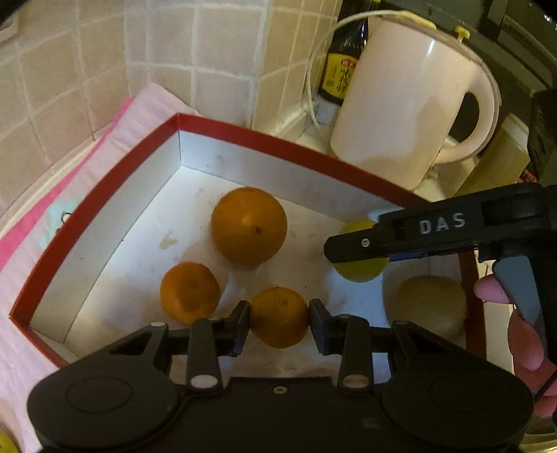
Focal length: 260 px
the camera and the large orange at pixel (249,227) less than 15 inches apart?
Yes.
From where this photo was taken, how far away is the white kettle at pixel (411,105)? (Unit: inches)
The camera is 9.8 inches from the white kettle at pixel (411,105).
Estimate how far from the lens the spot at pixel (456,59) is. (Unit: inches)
About 7.2 inches.
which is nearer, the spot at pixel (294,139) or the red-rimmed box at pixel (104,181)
The red-rimmed box at pixel (104,181) is nearer the lens.
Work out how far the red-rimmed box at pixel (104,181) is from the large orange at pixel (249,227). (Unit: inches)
Somewhere around 4.5 inches.
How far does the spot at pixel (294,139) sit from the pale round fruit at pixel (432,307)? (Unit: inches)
It comes to 12.6 inches.
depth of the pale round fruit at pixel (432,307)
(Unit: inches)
That's 6.7 inches.
